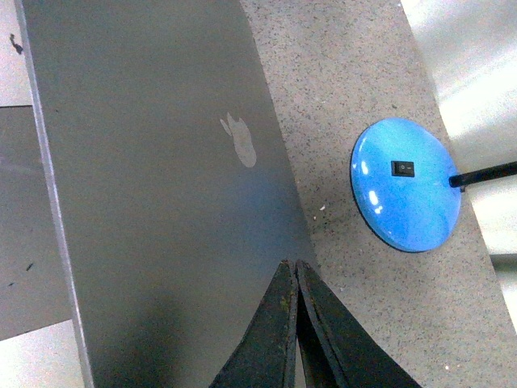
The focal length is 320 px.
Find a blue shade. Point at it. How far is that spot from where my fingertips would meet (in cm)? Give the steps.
Where the fingertips would meet: at (284, 270), depth ≈ 10.0 cm
Blue shade: at (412, 212), depth ≈ 30.5 cm
Forward = object depth - fingertip depth = 30.5 - 10.0 = 20.5 cm
Right of the fingertips ≈ 13.8 cm
Down from the fingertips ≈ -0.9 cm
Straight-line distance = √(forward² + right² + down²) = √(20.5² + 13.8² + (-0.9)²) = 24.7 cm
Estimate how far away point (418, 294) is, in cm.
31.2
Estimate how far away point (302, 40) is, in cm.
32.9
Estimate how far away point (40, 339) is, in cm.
18.2
